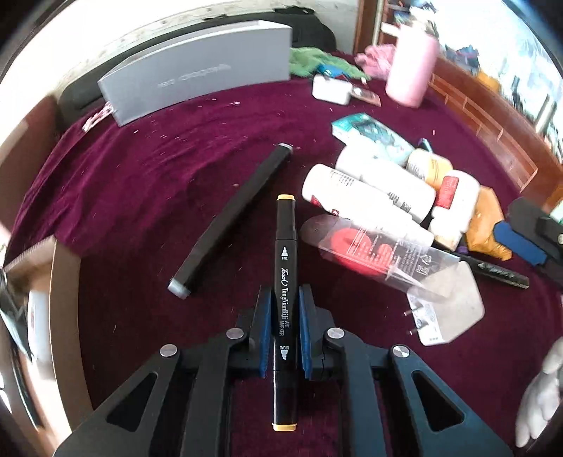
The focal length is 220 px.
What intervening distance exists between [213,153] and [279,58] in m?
0.20

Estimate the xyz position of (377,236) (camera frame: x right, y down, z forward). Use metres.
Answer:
(0.059, -0.001, 0.127)

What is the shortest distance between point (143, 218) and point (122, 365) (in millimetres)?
117

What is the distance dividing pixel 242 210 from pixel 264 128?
0.12m

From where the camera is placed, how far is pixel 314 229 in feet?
0.47

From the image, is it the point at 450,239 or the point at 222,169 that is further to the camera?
the point at 222,169

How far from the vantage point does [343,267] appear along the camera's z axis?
13.4cm

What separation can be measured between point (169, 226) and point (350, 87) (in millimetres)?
271

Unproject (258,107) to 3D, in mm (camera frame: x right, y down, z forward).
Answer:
(-30, -161, 230)

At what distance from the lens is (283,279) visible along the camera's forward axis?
11.2cm

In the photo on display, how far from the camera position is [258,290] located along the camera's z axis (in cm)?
12.7

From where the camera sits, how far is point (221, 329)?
115 millimetres

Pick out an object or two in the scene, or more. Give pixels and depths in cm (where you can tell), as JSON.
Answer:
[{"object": "black marker", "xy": [286, 309], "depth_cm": 10.6}, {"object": "clear plastic packet", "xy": [372, 253]}, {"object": "dark red cloth", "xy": [147, 183], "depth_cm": 17.1}, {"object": "grey box", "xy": [197, 66], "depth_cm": 20.9}]

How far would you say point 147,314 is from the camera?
11.7 cm

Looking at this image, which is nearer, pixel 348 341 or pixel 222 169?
pixel 348 341

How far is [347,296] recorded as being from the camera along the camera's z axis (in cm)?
12.5

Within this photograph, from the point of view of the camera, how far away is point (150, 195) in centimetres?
16.3
